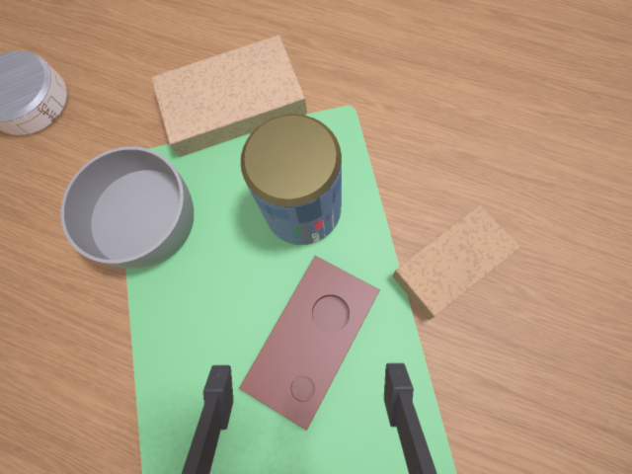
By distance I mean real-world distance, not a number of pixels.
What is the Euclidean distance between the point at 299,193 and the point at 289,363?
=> 6 inches
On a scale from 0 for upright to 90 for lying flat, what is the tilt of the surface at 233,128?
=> 1 degree
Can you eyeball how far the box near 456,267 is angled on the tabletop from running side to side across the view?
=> 37 degrees
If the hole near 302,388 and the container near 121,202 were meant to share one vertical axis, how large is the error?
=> 9 inches
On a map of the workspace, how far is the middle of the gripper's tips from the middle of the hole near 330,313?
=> 2 inches
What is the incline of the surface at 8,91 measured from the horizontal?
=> 0 degrees
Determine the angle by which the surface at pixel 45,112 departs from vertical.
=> 0 degrees
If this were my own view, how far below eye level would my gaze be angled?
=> 73 degrees
